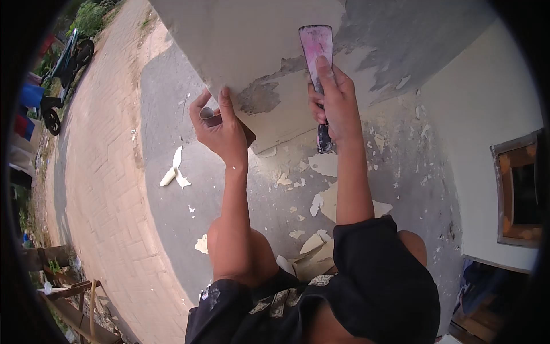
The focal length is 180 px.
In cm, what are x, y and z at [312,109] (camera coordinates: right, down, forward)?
(4.5, -8.8, 23.0)

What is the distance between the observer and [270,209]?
640 mm

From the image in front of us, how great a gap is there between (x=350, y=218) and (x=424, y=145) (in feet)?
2.089

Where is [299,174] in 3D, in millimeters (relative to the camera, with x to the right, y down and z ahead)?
(70, 4, 642)

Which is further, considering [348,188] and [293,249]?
[293,249]

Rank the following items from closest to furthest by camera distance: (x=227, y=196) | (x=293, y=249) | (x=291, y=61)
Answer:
(x=291, y=61)
(x=227, y=196)
(x=293, y=249)

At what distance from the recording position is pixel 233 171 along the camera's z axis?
26.2cm

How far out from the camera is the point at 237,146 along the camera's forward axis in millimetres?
247

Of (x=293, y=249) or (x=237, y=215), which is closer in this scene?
(x=237, y=215)

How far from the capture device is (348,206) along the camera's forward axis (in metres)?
0.295

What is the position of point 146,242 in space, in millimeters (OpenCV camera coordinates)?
(-741, 383, 712)

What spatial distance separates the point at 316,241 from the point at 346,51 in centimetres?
58.5

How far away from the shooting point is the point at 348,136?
0.218 metres

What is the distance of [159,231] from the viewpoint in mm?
677

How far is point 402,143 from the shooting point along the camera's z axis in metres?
0.608

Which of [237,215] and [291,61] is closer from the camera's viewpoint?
[291,61]

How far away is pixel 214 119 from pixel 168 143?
0.718 m

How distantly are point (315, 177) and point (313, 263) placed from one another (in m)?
0.327

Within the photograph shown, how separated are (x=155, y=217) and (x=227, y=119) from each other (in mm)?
764

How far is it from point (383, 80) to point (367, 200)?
37.6 cm

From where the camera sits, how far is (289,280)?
44.9 cm

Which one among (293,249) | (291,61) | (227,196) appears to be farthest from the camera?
(293,249)

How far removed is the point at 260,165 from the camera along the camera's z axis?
2.137ft
